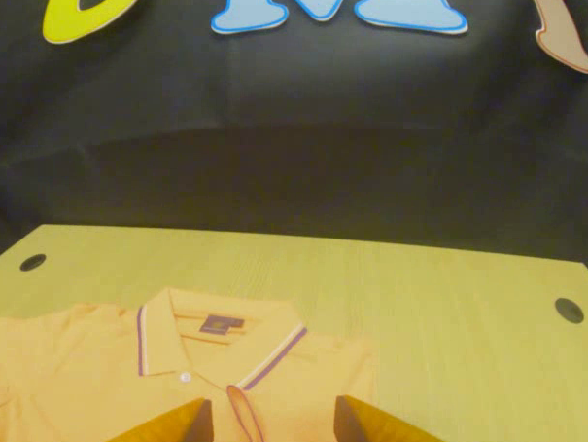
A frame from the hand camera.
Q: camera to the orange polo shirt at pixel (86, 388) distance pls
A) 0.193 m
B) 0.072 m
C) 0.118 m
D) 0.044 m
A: A
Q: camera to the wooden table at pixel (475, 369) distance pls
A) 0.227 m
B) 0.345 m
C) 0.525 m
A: A
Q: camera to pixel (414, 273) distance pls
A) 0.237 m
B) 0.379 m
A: B
